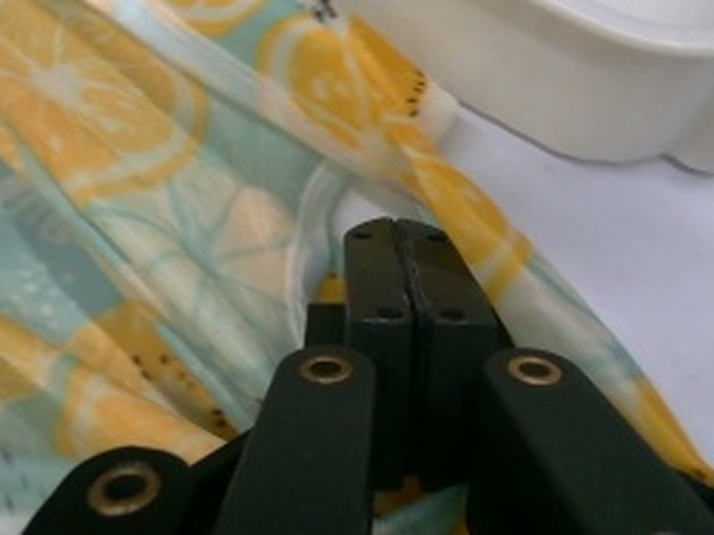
Q: Distance of point x=402, y=445 relative to point x=320, y=186?
(1) 0.05 m
(2) 0.03 m
A: 1
Q: How far is point x=118, y=163 to point x=456, y=283?
(1) 0.06 m
(2) 0.04 m
(3) 0.02 m
A: 1
Q: distance camera point x=456, y=283
(1) 0.37 m
(2) 0.08 m
(3) 0.79 m
(4) 0.17 m
A: 2
Q: Work out how far point x=203, y=58 is from the camera's viewpoint.
(1) 0.12 m
(2) 0.08 m
A: 1
Q: the depth at point x=320, y=186?
(1) 0.28 m
(2) 0.10 m
(3) 0.17 m
(4) 0.47 m
A: 2
Q: Compute the depth of point x=21, y=416 in camera coordinates.
(1) 0.09 m
(2) 0.14 m
A: 1
